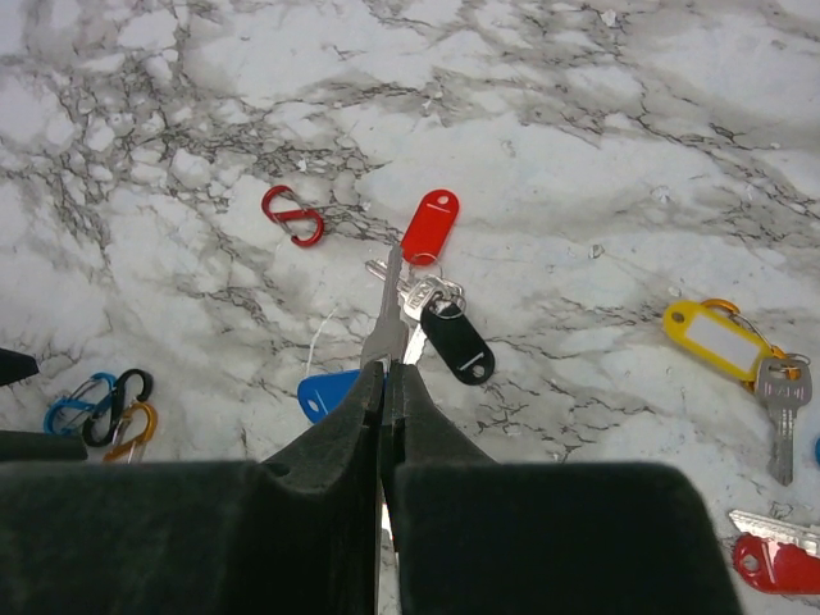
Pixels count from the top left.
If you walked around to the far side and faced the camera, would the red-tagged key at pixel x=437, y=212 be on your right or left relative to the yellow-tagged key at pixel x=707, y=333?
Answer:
Right.
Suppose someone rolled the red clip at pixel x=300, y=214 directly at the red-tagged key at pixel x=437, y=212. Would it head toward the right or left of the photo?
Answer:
Right.
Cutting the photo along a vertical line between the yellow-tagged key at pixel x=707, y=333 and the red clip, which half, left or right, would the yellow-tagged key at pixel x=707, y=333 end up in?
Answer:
Right.
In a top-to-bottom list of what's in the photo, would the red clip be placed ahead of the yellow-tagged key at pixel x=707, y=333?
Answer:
Yes.
